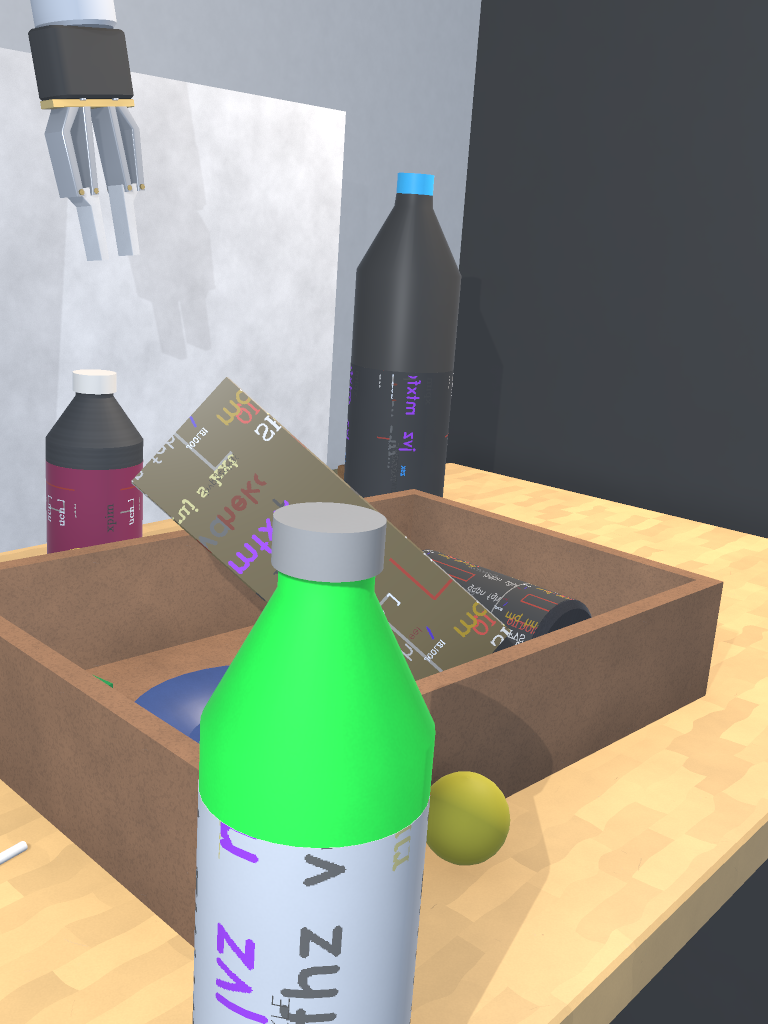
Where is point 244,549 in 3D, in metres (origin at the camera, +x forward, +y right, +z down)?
(0.522, -0.069, 0.018)

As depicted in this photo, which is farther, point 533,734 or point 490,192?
point 490,192

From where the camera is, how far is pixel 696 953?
3.806 feet

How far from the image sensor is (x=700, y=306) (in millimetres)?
1044

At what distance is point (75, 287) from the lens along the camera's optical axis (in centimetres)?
108.8

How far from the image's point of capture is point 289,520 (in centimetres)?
27.4

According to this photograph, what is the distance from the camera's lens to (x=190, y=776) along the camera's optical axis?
388mm

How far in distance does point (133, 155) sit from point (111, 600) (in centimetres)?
42.8

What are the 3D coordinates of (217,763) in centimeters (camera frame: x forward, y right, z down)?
(27.6, -4.3, 6.5)

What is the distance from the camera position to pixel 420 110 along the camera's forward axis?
488.1cm

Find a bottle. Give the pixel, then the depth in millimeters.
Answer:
(313,795), 265 millimeters

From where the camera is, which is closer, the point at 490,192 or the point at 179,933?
the point at 179,933

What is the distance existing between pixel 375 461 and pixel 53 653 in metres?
0.450

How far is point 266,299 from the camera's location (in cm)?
129.0

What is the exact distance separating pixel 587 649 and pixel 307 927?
0.992ft

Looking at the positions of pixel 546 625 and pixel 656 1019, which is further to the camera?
pixel 656 1019

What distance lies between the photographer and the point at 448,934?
421mm

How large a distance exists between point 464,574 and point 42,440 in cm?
61.4
